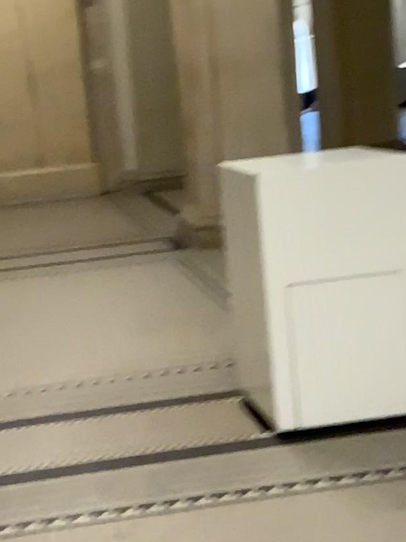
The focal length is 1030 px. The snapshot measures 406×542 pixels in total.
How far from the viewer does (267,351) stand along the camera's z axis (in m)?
3.91

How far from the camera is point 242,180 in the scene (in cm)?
384

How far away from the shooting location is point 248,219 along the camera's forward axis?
3.86 m

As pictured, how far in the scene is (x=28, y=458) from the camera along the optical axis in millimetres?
3909

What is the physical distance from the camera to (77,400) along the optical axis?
4521 mm

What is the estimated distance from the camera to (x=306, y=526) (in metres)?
3.19

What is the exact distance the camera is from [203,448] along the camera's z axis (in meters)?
3.90

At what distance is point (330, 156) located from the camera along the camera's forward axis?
3.87 meters
